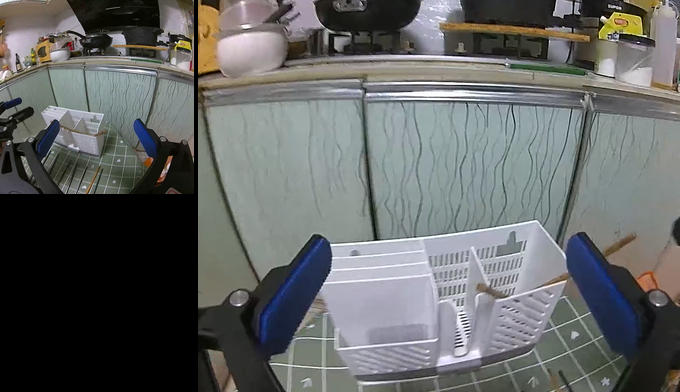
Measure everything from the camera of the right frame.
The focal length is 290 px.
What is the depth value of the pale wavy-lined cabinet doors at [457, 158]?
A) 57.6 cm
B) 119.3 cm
A
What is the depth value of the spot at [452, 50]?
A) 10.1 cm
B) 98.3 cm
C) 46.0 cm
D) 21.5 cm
B
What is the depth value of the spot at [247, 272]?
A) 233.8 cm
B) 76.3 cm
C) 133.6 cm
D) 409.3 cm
B
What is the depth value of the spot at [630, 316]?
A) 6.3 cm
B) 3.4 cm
A
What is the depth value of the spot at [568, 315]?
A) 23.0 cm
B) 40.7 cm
B
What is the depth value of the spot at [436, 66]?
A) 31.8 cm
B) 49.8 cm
B
